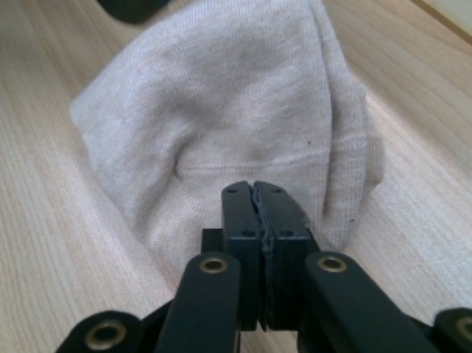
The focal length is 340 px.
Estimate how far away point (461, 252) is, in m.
0.11
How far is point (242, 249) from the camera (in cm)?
6.8
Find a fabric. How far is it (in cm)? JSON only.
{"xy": [223, 104], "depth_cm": 9.1}
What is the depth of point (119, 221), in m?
0.13
